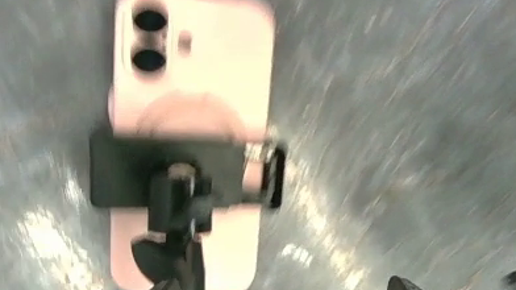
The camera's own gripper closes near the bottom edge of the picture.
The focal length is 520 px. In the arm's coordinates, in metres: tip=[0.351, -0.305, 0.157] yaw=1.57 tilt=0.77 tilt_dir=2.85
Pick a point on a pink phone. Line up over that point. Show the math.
Pink phone: at (192, 45)
Spot straight below the gripper: (221, 225)
Error right in the picture ~ -0.013 m
Error up in the picture ~ 0.088 m
Picture right, in the arm's axes = (cos(yaw), sin(yaw)) = (cos(1.57), sin(1.57)) = (0.001, 1.000)
Picture up, in the arm's axes = (-sin(yaw), cos(yaw)) = (-1.000, 0.001)
Move = error right * picture right + error up * picture up = -0.013 * (0.001, 1.000) + 0.088 * (-1.000, 0.001) = (-0.088, -0.013) m
Goal = tip + move = (0.351, -0.305) + (-0.088, -0.013) = (0.263, -0.318) m
Length of the move = sqrt((-0.088)**2 + (-0.013)**2) = 0.089 m
Lined up to begin with (within 0.02 m)? 0.089 >= 0.02, so no
